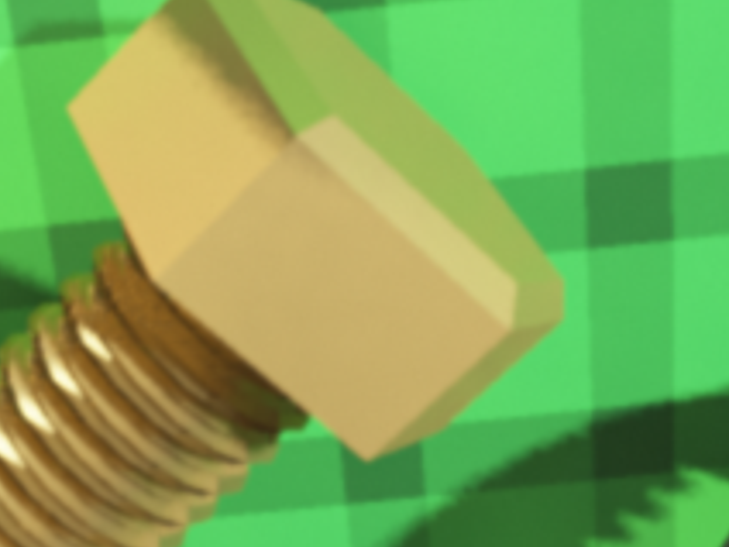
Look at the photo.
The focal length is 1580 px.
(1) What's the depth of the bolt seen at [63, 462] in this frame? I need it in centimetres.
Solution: It's 10.5 cm away.
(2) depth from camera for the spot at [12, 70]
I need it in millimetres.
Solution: That's 120 mm.
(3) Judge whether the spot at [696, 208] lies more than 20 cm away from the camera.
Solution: No
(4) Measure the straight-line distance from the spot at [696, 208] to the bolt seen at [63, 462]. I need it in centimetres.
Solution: Just about 5.5 cm.
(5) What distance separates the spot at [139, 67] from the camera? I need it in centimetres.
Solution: The depth is 10.2 cm.
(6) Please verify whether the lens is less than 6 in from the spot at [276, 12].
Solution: Yes
